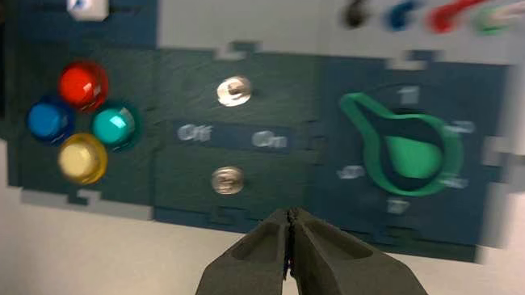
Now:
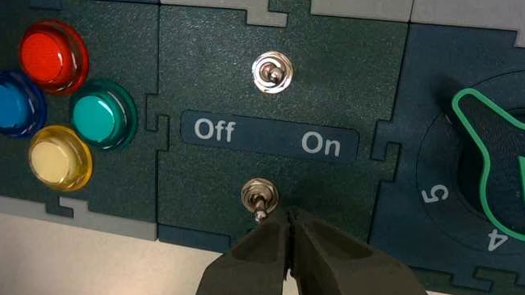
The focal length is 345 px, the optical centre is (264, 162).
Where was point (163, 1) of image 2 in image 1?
[159, 45]
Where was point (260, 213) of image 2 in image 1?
[228, 192]
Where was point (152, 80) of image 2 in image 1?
[151, 99]
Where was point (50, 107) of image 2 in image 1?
[77, 120]
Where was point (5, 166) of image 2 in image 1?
[39, 166]
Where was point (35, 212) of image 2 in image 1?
[58, 203]
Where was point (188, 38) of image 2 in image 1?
[177, 69]
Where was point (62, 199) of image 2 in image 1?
[80, 191]
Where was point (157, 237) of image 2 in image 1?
[152, 217]
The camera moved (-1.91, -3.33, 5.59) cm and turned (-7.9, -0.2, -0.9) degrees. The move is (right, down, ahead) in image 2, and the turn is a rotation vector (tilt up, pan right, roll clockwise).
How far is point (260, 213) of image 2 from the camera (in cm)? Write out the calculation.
Same point in image 1: (228, 192)
Lens distortion: small
With the camera's turn undone = (228, 192) rotated by (7.9, 0.2, 0.9) degrees = (229, 144)
Disparity in y = 144 - 213 = -69 px
Pixels from centre = 144 - 162 = -18 px
Depth = (focal length × move down - pixels from centre × move ahead) / disparity = (345 × (-3.33) - (-18) × 5.59) / (-69) = (-1148.85 - (-100.62)) / (-69) = -1048.23 / (-69) = 15.2 cm
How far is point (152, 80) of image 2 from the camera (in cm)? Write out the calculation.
Same point in image 1: (151, 99)
Lens distortion: small
With the camera's turn undone = (151, 99) rotated by (7.9, 0.2, 0.9) degrees = (150, 46)
Disparity in y = 46 - 80 = -34 px
Pixels from centre = 46 - 162 = -116 px
Depth = (focal length × move down - pixels from centre × move ahead) / disparity = (345 × (-3.33) - (-116) × 5.59) / (-34) = (-1148.85 - (-648.44)) / (-34) = -500.41 / (-34) = 14.7 cm
